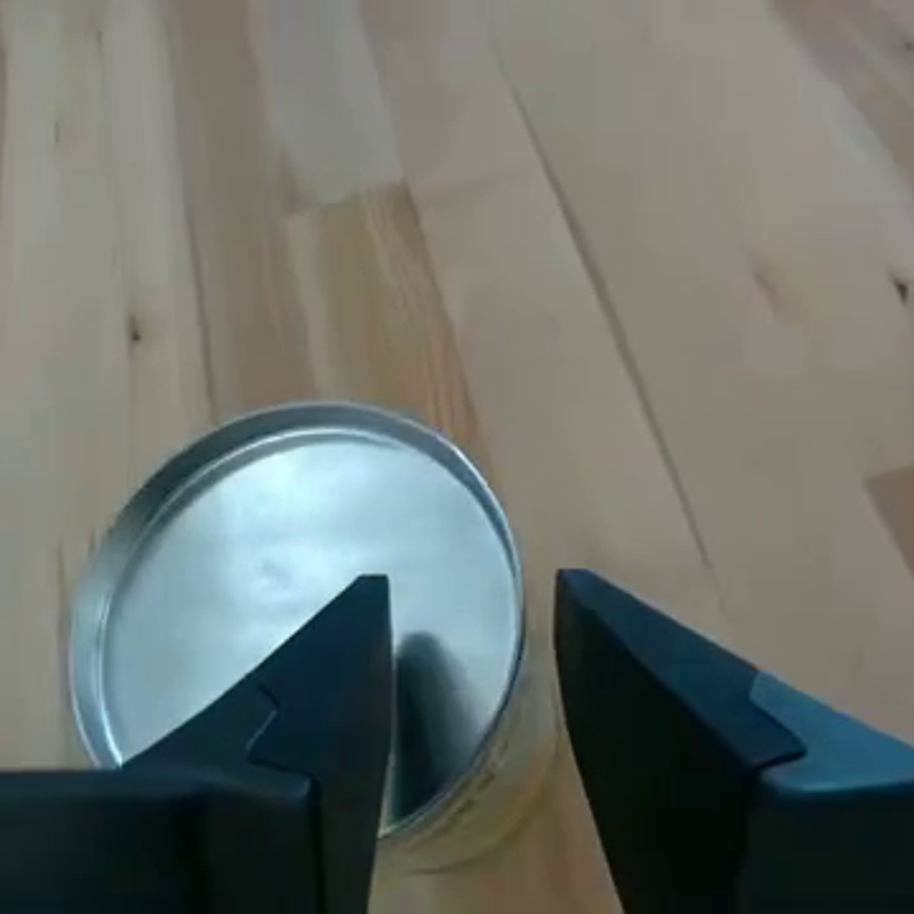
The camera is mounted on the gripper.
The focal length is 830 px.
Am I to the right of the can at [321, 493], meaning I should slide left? yes
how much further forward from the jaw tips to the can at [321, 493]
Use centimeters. 3.1 centimeters.
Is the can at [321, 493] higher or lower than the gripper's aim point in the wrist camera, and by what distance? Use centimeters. 0.4 centimeters up.
